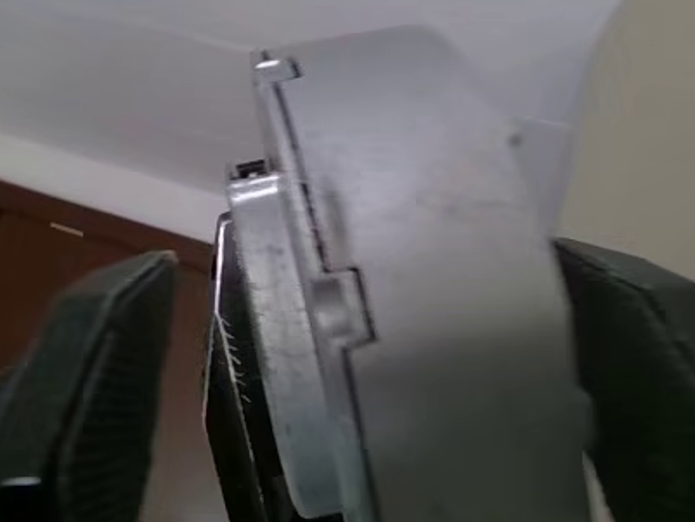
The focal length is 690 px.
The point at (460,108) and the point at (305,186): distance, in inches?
1 in.
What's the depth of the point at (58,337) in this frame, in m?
0.07 m.
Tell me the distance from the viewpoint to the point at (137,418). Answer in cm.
8 cm.
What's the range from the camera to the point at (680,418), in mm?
71 mm.
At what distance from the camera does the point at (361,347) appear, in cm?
8 cm.
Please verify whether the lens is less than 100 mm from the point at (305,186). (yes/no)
Yes.
